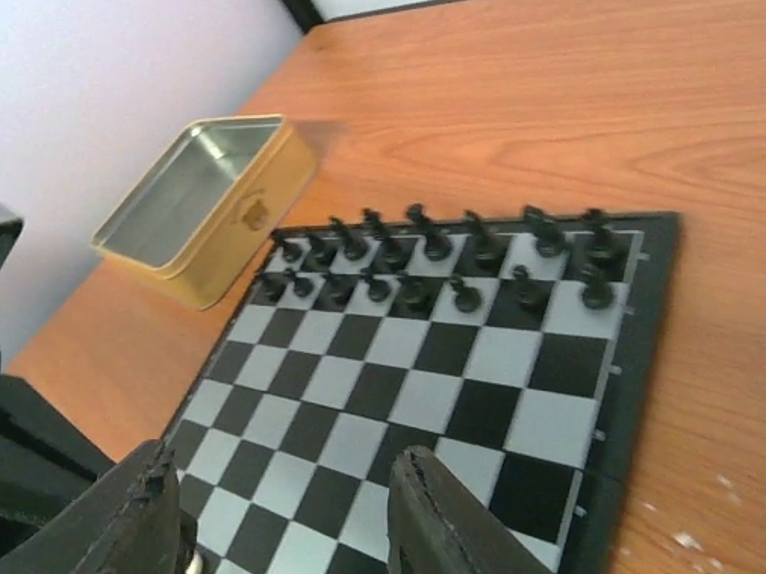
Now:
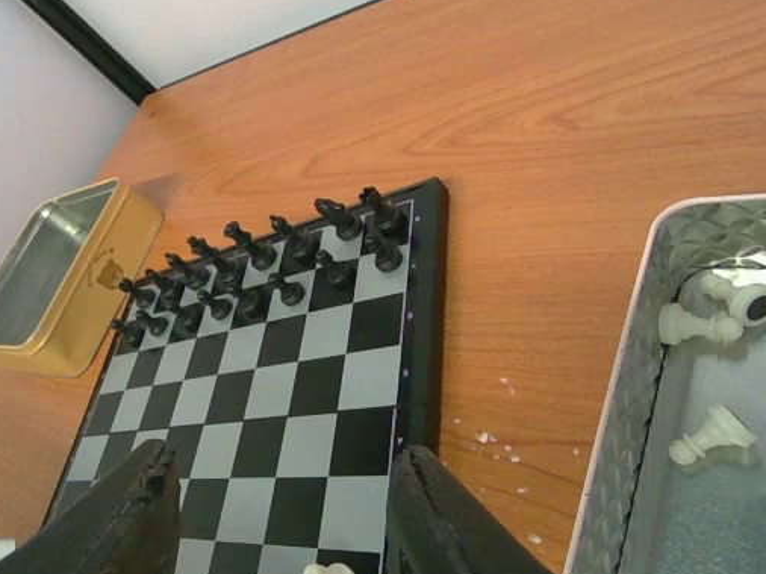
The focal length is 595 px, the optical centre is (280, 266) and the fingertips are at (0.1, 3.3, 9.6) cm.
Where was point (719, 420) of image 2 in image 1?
out of view
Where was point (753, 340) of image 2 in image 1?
out of view
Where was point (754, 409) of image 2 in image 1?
out of view
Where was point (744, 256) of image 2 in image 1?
out of view
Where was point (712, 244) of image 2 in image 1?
out of view
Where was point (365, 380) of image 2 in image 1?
[544, 427]
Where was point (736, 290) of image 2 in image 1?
out of view
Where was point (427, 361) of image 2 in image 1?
[630, 430]
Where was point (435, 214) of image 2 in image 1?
[666, 256]
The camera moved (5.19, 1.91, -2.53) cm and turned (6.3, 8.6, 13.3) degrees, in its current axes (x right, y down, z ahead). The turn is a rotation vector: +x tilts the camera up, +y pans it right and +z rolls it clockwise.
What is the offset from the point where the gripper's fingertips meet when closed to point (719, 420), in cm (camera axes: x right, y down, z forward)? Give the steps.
In image 1: out of view, so can't triangulate
Depth ≈ 19.4 cm
Right of the camera ≈ 14.6 cm
Down from the camera ≈ 5.1 cm
From the fingertips = (right, down, depth) − fingertips = (14.6, 5.1, 19.4) − (0.1, 3.3, 9.6) = (14.5, 1.8, 9.8) cm
Would the fingertips close on that exact spot? no
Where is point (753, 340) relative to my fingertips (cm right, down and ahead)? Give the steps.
In image 1: out of view, so can't triangulate
Depth ≈ 21.0 cm
Right of the camera ≈ 16.9 cm
Down from the camera ≈ 2.6 cm
From the fingertips = (right, down, depth) − fingertips = (16.9, 2.6, 21.0) − (0.1, 3.3, 9.6) = (16.8, -0.7, 11.4) cm
Would the fingertips close on that exact spot? no
